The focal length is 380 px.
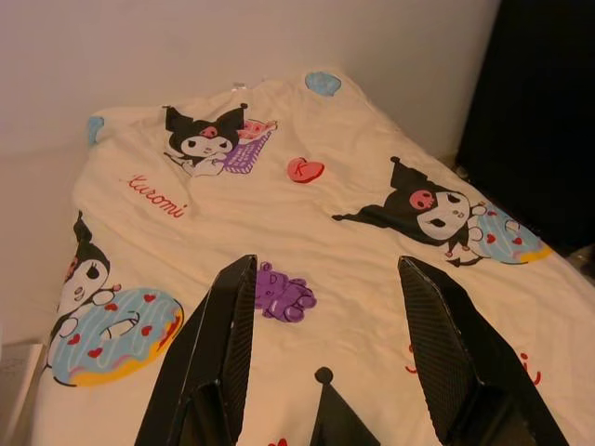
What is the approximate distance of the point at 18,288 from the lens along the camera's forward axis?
0.539m

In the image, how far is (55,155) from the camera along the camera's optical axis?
83.5 centimetres

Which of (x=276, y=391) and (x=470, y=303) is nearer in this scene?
(x=470, y=303)

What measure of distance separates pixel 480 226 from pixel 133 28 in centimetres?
76.7

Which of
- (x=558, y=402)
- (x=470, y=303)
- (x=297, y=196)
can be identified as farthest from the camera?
(x=297, y=196)

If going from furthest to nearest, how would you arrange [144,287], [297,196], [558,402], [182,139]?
[182,139], [297,196], [144,287], [558,402]

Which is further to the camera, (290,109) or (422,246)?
(290,109)

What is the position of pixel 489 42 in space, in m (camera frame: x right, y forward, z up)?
(0.543, 1.056, 0.504)

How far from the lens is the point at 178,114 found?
0.840 meters

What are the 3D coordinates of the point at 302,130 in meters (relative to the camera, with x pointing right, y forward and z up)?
(0.011, 0.811, 0.193)

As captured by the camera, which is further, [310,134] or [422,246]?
[310,134]

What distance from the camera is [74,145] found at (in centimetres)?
86.5

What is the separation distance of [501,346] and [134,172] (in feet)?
2.332

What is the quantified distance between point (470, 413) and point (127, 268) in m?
0.514

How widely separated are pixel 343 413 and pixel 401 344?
0.364ft

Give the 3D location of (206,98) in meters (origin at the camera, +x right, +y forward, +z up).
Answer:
(-0.218, 0.901, 0.293)

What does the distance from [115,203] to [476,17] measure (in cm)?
101.9

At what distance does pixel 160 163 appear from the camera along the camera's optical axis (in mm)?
712

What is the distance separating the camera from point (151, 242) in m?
0.562

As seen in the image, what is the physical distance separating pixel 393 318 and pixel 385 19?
0.778 meters

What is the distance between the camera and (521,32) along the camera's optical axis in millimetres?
931

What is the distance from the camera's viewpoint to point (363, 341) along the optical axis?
44.1 cm

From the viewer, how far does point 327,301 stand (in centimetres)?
49.2
